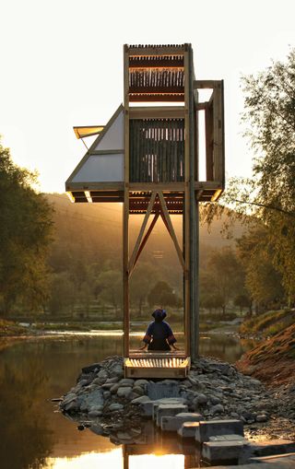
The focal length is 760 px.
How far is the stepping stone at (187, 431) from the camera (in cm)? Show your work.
Endpoints: (178, 429), (197, 429)
Physical size ≈ 28.6 cm
Size in pixels = 197 - 178 = 19 px
Depth = focal length × physical size / size in pixels = 760 × 28.6 / 19 = 1144.0 cm
